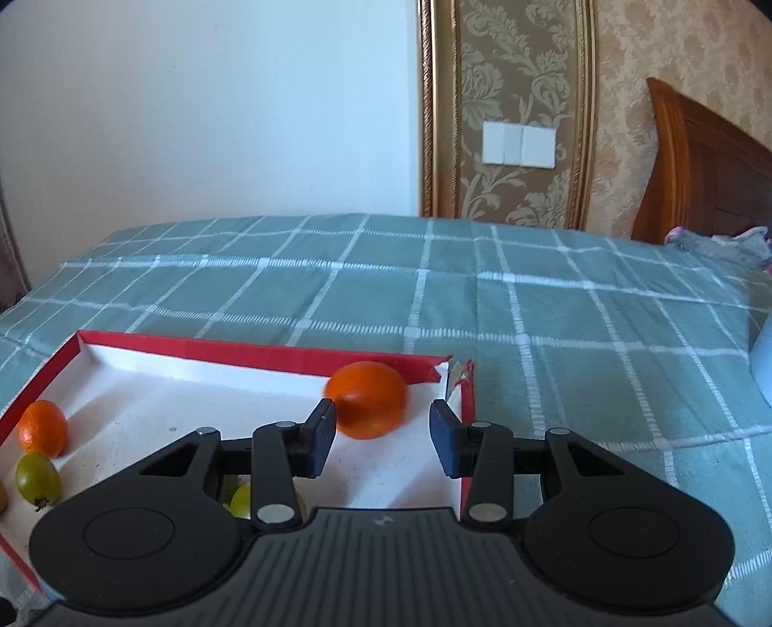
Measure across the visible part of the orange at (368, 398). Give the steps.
Real span ~ 4.0 cm
Edge pixels: (354, 362), (383, 434)
Span in pixels = sqrt((383 - 354)**2 + (434 - 362)**2) = 78 px
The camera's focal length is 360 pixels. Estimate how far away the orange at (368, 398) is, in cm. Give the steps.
Depth = focal length * real span / span in pixels = 360 * 4.0 / 78 = 18.5 cm
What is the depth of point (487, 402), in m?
0.219
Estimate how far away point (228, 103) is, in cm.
62.0
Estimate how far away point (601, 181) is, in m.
0.752
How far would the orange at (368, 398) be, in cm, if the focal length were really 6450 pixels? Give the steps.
Depth = focal length * real span / span in pixels = 6450 * 4.0 / 78 = 330.8 cm
